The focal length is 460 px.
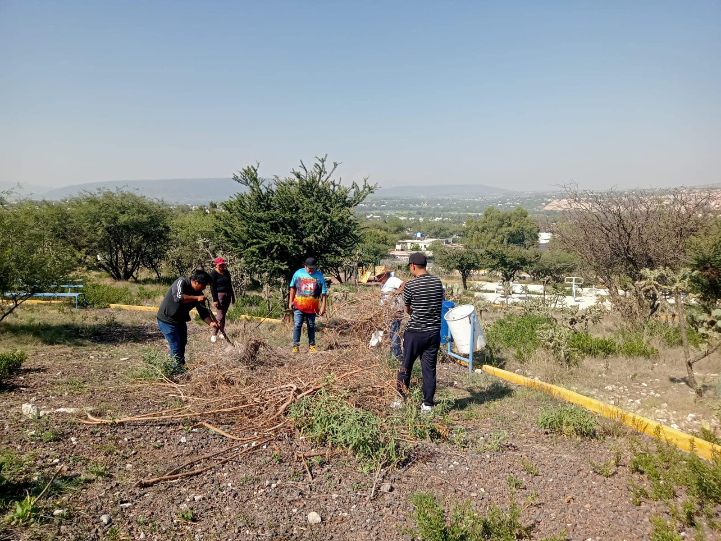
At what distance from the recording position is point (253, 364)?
230 inches

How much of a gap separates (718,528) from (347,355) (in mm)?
3861

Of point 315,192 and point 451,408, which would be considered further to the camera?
point 315,192

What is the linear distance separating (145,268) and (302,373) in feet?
82.3

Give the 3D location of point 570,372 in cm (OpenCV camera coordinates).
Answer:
(316, 153, 699)

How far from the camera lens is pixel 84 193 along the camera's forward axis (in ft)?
72.2

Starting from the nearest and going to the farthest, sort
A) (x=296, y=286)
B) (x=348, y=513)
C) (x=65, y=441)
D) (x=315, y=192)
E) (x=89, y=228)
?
(x=348, y=513) < (x=65, y=441) < (x=296, y=286) < (x=315, y=192) < (x=89, y=228)

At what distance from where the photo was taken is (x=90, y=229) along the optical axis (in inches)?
793

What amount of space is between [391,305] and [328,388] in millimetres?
1993

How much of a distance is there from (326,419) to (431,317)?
5.20 ft

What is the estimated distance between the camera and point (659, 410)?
5.54 m

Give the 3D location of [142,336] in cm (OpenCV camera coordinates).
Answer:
(-417, 126, 889)

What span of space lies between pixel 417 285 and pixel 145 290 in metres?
14.2

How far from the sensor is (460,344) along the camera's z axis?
7.38 meters

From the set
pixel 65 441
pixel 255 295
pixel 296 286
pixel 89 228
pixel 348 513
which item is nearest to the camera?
pixel 348 513

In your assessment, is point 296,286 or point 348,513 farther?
point 296,286

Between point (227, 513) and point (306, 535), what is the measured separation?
23.3 inches

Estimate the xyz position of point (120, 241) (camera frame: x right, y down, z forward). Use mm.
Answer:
(-11012, -1316, 21375)

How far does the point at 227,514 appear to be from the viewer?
323 cm

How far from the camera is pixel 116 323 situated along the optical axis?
1010cm

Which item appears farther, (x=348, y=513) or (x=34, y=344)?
(x=34, y=344)

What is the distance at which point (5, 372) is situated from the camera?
17.9ft

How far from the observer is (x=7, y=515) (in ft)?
9.75
